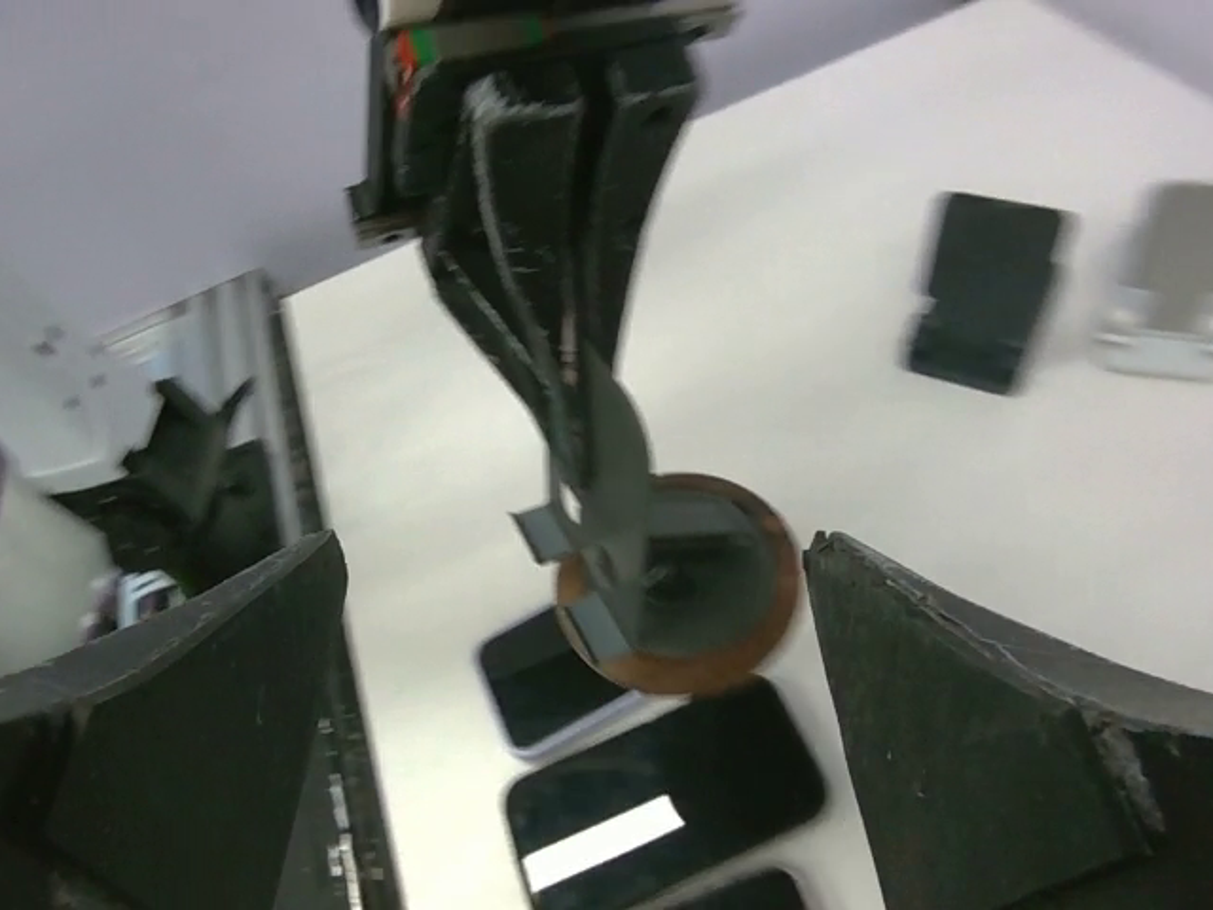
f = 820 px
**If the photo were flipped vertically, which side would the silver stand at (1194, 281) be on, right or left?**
right

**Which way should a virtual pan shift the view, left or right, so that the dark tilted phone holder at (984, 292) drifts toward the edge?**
left

